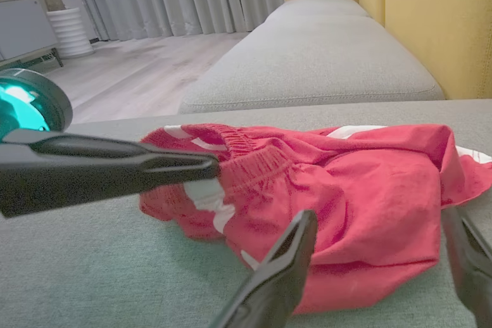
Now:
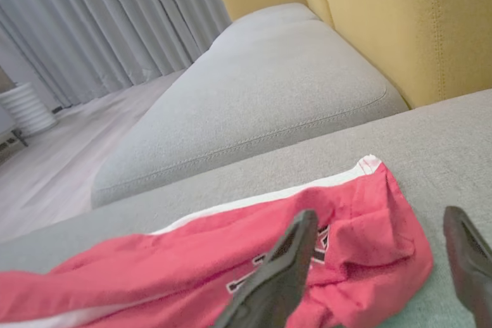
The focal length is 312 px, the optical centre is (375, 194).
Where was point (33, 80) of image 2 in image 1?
[81, 7]
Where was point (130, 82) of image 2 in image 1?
[171, 32]
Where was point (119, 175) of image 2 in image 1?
[211, 97]
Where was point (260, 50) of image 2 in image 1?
[325, 31]
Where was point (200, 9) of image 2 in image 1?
out of view
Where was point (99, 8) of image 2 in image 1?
out of view
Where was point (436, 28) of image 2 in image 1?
[489, 45]
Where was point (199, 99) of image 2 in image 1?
[278, 56]
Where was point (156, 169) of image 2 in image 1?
[244, 99]
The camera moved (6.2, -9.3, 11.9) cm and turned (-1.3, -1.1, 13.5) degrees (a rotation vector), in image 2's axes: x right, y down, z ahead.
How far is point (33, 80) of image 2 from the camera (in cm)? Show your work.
Match in image 1: (81, 7)
Lens distortion: too large to triangulate
Depth by eye ≈ 276.4 cm
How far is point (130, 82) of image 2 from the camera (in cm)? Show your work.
Match in image 1: (171, 32)
Lens distortion: too large to triangulate
Depth by eye ≈ 307.3 cm
